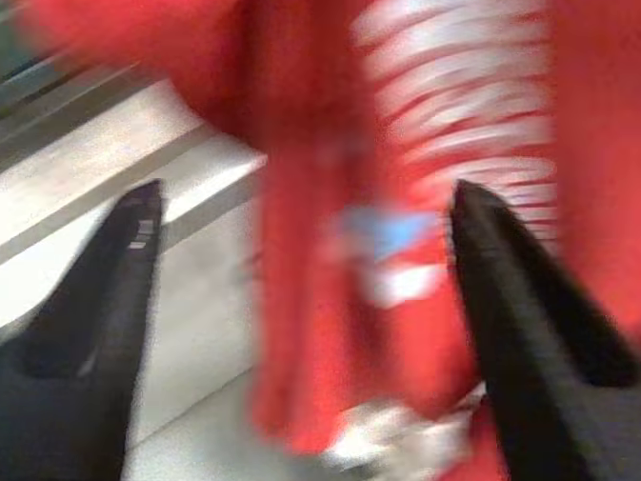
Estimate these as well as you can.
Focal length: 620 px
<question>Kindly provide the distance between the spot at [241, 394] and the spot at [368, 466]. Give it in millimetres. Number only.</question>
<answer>387</answer>
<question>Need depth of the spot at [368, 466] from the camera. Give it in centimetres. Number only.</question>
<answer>58.2</answer>
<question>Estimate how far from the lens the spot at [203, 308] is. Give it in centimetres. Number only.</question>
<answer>98.8</answer>
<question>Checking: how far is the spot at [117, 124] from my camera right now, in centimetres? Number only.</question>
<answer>77.7</answer>
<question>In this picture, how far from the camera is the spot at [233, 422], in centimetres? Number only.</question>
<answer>92.1</answer>
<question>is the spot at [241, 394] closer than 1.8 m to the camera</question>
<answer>Yes</answer>
